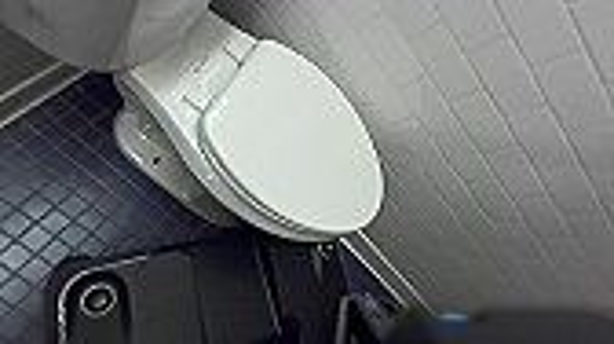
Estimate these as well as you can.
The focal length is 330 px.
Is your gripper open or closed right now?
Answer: I can't tell from this photo, because no gripper jaws are clearly visible.
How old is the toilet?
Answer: Can't tell from the photo.
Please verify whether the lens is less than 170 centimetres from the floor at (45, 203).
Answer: Yes.
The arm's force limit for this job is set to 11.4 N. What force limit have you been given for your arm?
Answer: My arm's force limit is 11.4 N.
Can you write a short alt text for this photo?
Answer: A tilted view of a white toilet with its lid down, beside a pale tiled wall and above a dark tiled floor.
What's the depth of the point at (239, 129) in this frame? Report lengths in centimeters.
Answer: 59.9 centimetres.
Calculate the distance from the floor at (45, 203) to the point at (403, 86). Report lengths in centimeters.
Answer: 89.0 centimetres.
